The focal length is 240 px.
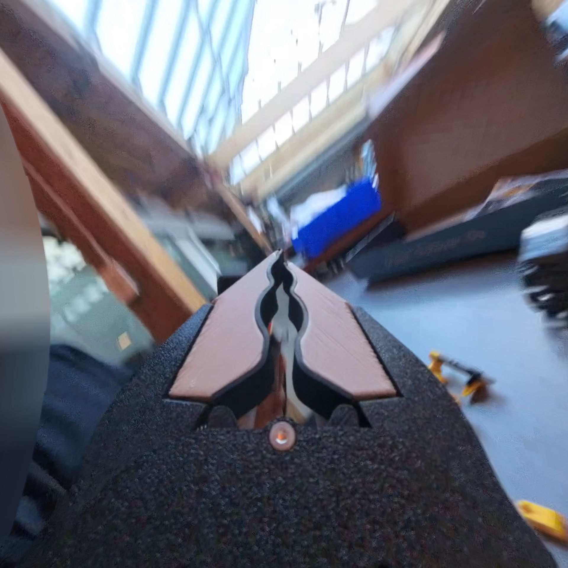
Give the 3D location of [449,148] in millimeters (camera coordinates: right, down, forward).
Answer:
(345, -284, 498)

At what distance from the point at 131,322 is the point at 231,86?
4776 millimetres

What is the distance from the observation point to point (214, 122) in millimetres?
4928

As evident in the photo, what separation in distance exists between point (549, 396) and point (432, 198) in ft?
1.609

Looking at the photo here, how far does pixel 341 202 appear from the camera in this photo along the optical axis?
726 mm

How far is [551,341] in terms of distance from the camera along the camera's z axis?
0.179 metres

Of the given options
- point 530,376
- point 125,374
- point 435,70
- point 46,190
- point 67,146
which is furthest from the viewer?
point 67,146

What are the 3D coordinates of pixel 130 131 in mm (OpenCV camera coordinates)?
(-2260, -2238, 3504)

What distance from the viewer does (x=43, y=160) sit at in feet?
2.562

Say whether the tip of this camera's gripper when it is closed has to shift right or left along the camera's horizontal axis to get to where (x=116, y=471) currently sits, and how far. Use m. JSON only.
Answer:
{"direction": "left", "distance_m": 0.034}

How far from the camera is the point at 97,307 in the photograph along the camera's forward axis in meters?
2.776

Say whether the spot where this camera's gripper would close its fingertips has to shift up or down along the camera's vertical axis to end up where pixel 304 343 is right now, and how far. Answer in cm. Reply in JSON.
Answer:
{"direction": "down", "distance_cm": 3.4}

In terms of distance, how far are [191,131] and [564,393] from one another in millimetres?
6072

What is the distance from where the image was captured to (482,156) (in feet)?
1.472

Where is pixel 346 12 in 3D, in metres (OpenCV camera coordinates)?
(1.109, -4.782, 4.203)

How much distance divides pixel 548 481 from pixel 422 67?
0.673 meters

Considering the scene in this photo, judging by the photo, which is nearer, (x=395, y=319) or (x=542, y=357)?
(x=542, y=357)

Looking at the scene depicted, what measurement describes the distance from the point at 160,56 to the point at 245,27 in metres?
1.653

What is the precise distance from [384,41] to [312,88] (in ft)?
5.482

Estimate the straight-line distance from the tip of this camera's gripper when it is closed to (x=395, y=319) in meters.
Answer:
0.247

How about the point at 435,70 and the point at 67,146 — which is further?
the point at 67,146

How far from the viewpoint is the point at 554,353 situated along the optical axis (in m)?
0.172

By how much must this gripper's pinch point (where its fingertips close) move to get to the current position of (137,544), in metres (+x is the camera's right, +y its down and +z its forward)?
(-0.023, 0.056, -0.115)

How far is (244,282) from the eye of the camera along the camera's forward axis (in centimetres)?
11.0

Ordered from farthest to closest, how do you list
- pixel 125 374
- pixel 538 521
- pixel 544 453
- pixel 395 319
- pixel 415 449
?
1. pixel 125 374
2. pixel 395 319
3. pixel 544 453
4. pixel 538 521
5. pixel 415 449

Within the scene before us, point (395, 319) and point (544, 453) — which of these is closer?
point (544, 453)

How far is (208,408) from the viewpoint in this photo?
0.062 metres
